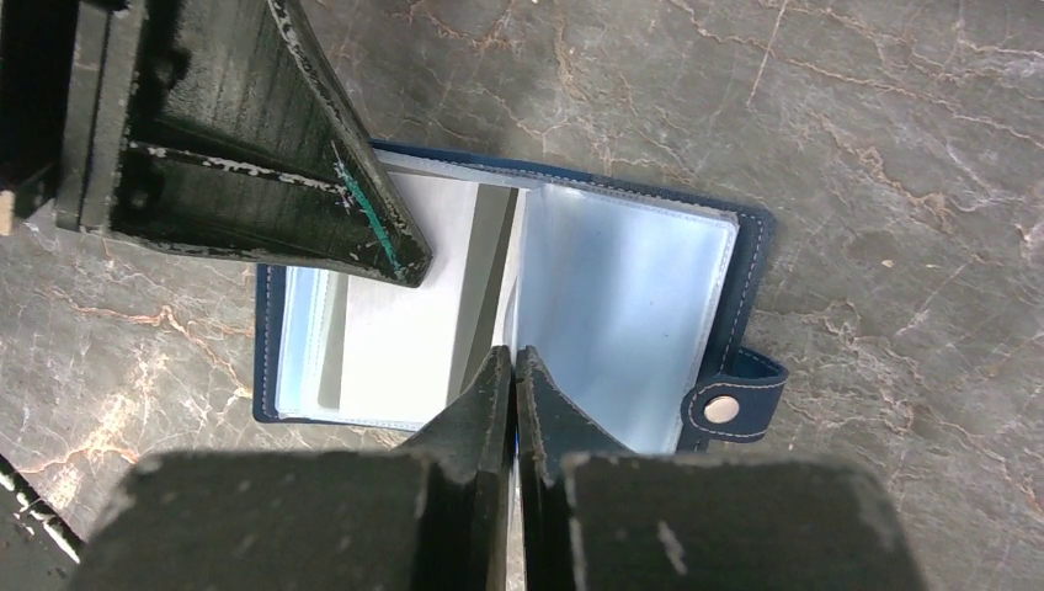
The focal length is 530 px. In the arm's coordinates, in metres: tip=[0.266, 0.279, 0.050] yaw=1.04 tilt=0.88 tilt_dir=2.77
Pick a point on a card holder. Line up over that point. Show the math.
Card holder: at (726, 406)
Where the gripper would land: (537, 341)
Offset right in the picture: about 0.058 m
Offset up in the picture: about -0.014 m
Picture right, in the arm's axes = (cos(yaw), sin(yaw)) = (cos(1.04), sin(1.04)) = (0.506, 0.862)
Picture up, in the arm's axes = (-sin(yaw), cos(yaw)) = (-0.862, 0.506)
Move = offset right * picture right + offset up * picture up = 0.058 * (0.506, 0.862) + (-0.014) * (-0.862, 0.506) = (0.041, 0.043) m
Goal = tip + move = (0.266, 0.279) + (0.041, 0.043) = (0.307, 0.322) m
Distance to move = sqrt(0.041^2 + 0.043^2) = 0.059 m
Lined up to begin with (within 0.02 m)? 0.059 >= 0.02, so no
